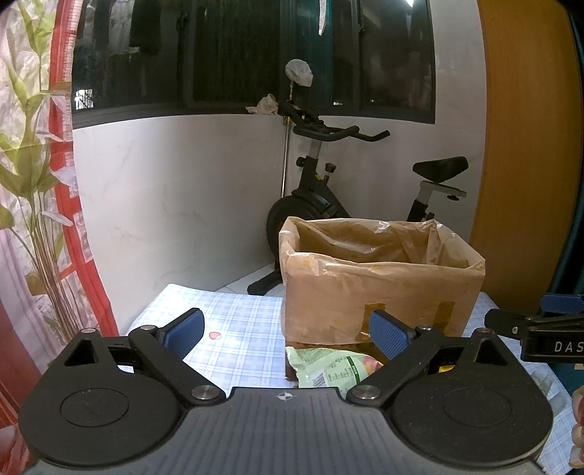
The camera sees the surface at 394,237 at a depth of 51 centimetres.
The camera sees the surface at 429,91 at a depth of 107 centimetres.
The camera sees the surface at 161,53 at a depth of 101 centimetres.
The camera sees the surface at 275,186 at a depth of 168 centimetres.
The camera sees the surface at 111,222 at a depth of 97 centimetres.
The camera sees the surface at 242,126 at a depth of 139 centimetres.
